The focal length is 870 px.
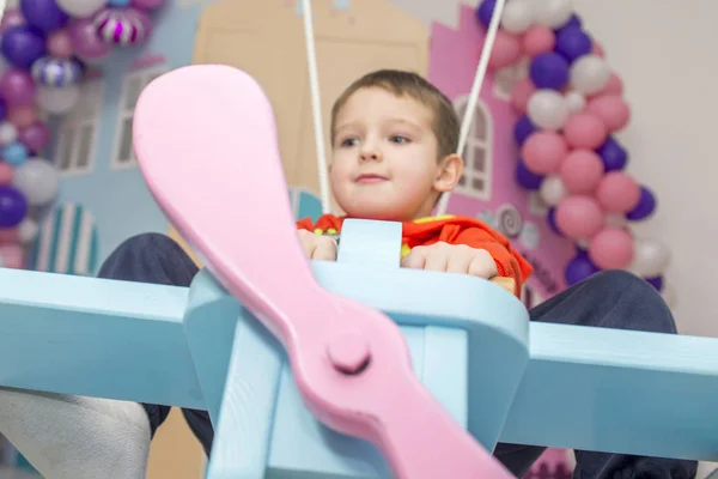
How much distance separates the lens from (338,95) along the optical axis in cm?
150

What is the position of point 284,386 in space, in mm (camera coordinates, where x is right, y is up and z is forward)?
(-31, -61, 366)

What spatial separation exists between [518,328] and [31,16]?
4.30 feet

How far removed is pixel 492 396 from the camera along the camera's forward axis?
0.41 m

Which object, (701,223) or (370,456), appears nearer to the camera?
(370,456)

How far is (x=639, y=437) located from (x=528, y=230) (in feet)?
3.66

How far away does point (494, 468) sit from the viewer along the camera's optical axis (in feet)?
1.04

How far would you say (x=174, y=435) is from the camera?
1321 millimetres

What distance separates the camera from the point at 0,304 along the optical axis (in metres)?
0.42

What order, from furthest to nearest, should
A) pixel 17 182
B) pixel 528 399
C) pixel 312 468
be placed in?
pixel 17 182
pixel 528 399
pixel 312 468

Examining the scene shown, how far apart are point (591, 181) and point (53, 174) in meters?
0.92

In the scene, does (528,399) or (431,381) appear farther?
(528,399)

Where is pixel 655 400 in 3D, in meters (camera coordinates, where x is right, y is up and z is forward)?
(0.14, -0.08, 0.43)

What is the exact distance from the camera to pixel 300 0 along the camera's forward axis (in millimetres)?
1582

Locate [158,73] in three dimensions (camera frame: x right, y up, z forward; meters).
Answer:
(-0.36, 0.30, 1.58)

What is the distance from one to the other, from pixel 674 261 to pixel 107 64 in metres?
1.09

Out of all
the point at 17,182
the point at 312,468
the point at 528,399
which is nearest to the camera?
the point at 312,468

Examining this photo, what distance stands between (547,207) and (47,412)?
1.21 meters

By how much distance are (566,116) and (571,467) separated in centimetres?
58

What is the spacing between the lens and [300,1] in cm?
159

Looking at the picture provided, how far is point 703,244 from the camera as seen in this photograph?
1.53 meters

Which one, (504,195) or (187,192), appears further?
(504,195)

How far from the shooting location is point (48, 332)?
44 centimetres
